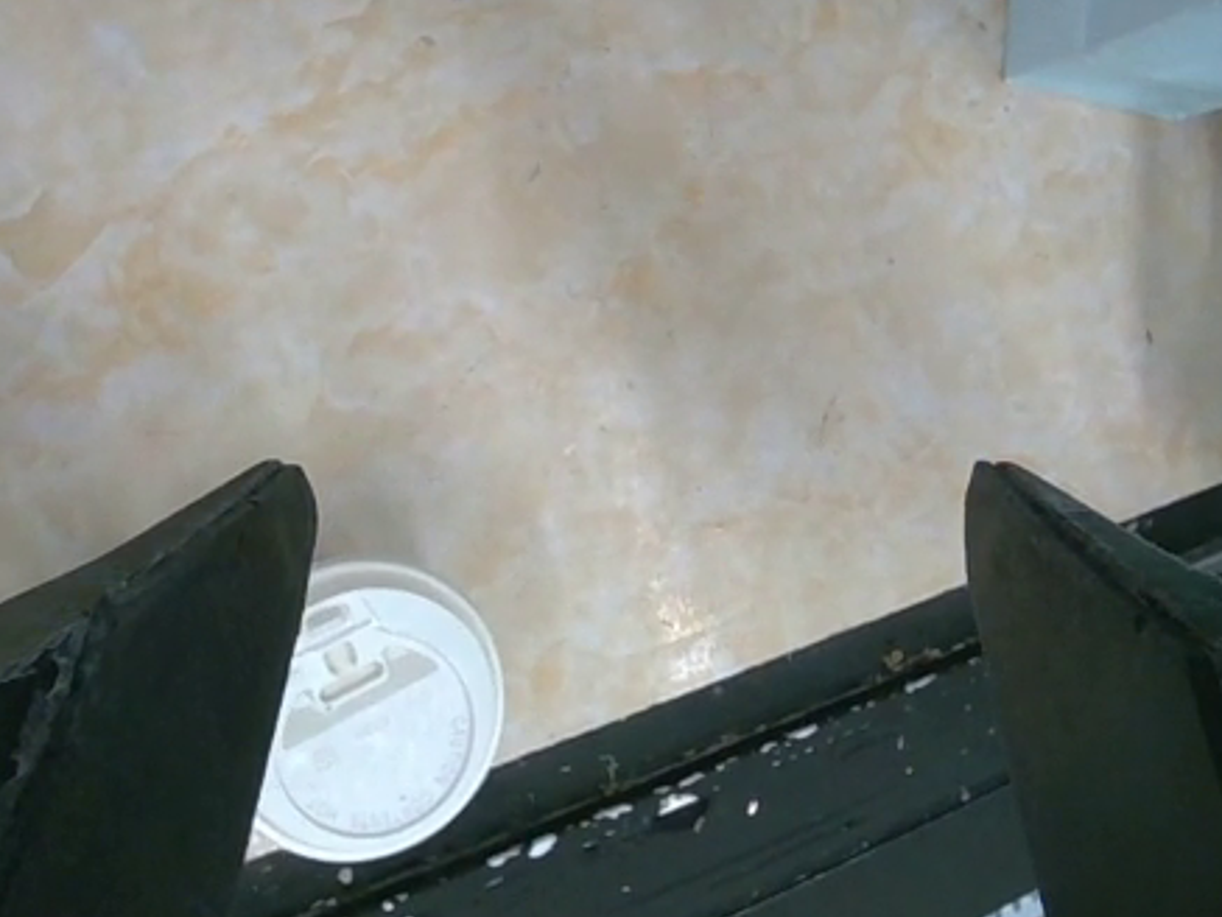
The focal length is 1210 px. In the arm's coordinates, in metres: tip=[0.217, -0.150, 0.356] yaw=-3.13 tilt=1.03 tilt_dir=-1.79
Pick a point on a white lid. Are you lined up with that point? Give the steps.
White lid: pixel (395, 708)
Spot straight below the gripper: (313, 487)
Gap right in the picture ~ 0.013 m
Gap up in the picture ~ -0.065 m
Picture right, in the arm's axes = (cos(yaw), sin(yaw)) = (cos(-3.13), sin(-3.13)) = (-1.000, -0.012)
Picture up, in the arm's axes = (-sin(yaw), cos(yaw)) = (0.012, -1.000)
Move = gap right * picture right + gap up * picture up = 0.013 * (-1.000, -0.012) + (-0.065) * (0.012, -1.000) = (-0.014, 0.065) m
Target = tip + move = (0.217, -0.150) + (-0.014, 0.065) = (0.203, -0.085) m
Distance to move = sqrt((-0.014)**2 + 0.065**2) = 0.066 m
Lined up (within 0.02 m)? 0.066 >= 0.02, so no
